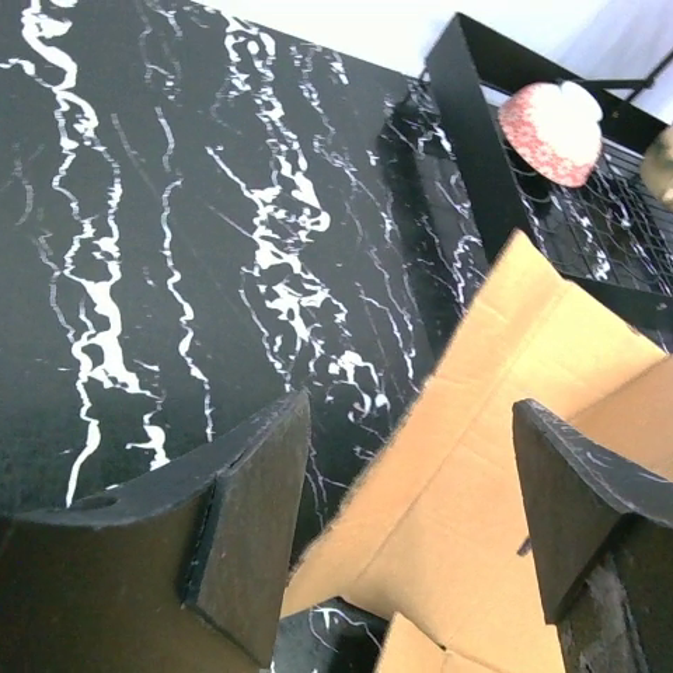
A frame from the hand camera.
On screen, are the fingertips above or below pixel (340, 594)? Above.
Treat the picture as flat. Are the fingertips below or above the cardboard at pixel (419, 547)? Above.
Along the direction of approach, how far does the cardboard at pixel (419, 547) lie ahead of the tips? 0.9 cm forward.
